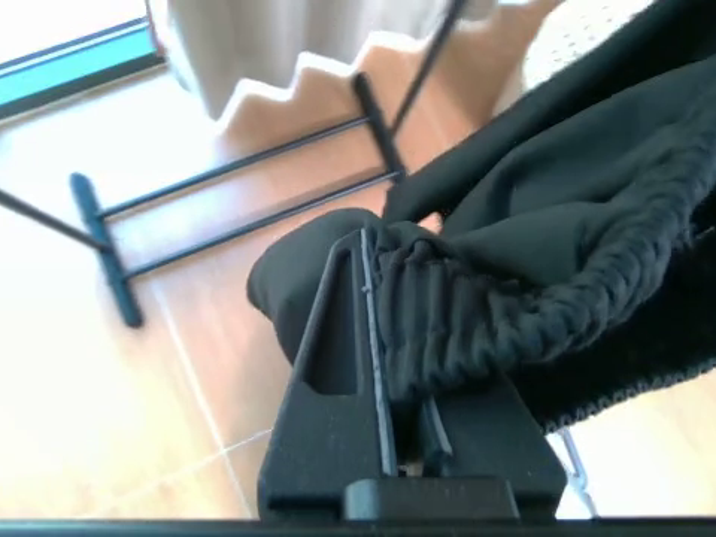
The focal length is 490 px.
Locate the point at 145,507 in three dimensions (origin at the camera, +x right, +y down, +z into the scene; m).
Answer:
(-0.476, 0.535, 1.071)

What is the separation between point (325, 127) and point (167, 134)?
0.407 meters

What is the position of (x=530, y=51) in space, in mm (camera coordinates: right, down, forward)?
(367, -465, 1051)

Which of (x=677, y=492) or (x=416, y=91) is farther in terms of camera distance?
(x=677, y=492)

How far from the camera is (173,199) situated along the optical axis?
121.8cm

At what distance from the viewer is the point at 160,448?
3.610 ft

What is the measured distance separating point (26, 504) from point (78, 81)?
3.244 feet

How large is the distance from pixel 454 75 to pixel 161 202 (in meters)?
0.861

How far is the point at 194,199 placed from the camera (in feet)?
4.019

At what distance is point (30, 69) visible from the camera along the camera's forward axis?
1.141 m

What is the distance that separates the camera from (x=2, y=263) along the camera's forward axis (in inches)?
44.85

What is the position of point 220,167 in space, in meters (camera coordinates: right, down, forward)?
(-0.354, -0.258, 1.236)

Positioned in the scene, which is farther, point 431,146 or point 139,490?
point 431,146

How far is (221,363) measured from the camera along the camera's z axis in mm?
1157

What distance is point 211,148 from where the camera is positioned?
1245 mm

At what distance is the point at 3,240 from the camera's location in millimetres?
1148

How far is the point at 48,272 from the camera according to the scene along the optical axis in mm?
1148

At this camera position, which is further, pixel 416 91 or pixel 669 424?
pixel 669 424

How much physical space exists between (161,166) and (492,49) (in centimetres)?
96.6

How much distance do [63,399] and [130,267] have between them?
335 mm

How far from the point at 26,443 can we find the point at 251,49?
1019 mm
